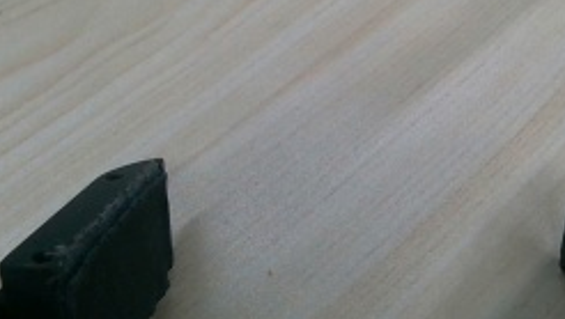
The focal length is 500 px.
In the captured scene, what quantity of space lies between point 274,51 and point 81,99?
0.164 feet

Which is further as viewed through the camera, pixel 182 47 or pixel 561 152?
pixel 182 47

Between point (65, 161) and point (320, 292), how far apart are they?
6.7 cm

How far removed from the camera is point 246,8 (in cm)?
13.9

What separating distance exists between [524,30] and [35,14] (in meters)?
0.13

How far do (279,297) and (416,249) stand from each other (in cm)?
3.1

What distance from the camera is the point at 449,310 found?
3.88 inches

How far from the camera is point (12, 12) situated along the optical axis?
144mm

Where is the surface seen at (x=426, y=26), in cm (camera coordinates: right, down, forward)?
(3.9, -3.6, 13.2)

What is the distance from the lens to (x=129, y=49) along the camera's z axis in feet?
0.44

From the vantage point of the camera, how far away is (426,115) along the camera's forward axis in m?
0.12

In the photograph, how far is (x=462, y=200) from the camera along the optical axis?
0.357 feet

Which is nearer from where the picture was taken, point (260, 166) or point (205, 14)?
point (260, 166)

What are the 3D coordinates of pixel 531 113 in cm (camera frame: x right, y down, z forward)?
(6.1, -1.1, 11.7)

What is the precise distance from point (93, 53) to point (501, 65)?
0.351ft

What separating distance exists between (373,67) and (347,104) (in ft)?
0.04

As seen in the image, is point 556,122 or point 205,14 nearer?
point 556,122

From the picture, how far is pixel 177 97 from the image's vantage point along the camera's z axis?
0.417 ft

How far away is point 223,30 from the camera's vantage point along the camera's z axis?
0.14 m

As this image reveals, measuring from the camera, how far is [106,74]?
0.13 meters

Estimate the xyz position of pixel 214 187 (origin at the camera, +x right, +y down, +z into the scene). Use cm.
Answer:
(-1.5, 0.6, 11.5)
